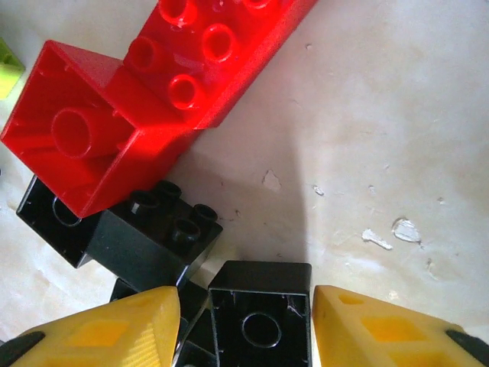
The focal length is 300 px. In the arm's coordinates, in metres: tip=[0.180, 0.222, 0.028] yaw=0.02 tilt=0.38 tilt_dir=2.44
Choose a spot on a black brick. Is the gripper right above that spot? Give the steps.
Black brick: pixel (260, 325)
Spot straight below the gripper: (249, 294)
Offset right in the picture ≈ 0.003 m
Offset up in the picture ≈ -0.011 m
Picture right, in the arm's axes = (cos(yaw), sin(yaw)) = (cos(0.02), sin(0.02)) = (1.000, 0.020)
Picture up, in the arm's axes = (-sin(yaw), cos(yaw)) = (-0.020, 1.000)
Move = offset right × picture right + offset up × picture up = 0.003 × (1.000, 0.020) + (-0.011) × (-0.020, 1.000) = (0.003, -0.011) m
Goal = tip + move = (0.180, 0.222) + (0.003, -0.011) = (0.183, 0.211) m
Length of the move = √(0.003² + (-0.011)²) = 0.011 m
Lined up (within 0.02 m)? 0.011 < 0.02, so yes
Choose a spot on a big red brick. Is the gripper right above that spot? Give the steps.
Big red brick: pixel (153, 84)
Spot straight below the gripper: (249, 294)
Offset right in the picture ≈ -0.029 m
Offset up in the picture ≈ 0.066 m
Picture right, in the arm's axes = (cos(yaw), sin(yaw)) = (cos(0.02), sin(0.02)) = (1.000, 0.020)
Picture up, in the arm's axes = (-sin(yaw), cos(yaw)) = (-0.020, 1.000)
Move = offset right × picture right + offset up × picture up = -0.029 × (1.000, 0.020) + 0.066 × (-0.020, 1.000) = (-0.030, 0.065) m
Goal = tip + move = (0.180, 0.222) + (-0.030, 0.065) = (0.150, 0.287) m
Length of the move = √((-0.030)² + 0.065²) = 0.072 m
Lined up (within 0.02 m)? 0.072 ≥ 0.02, so no
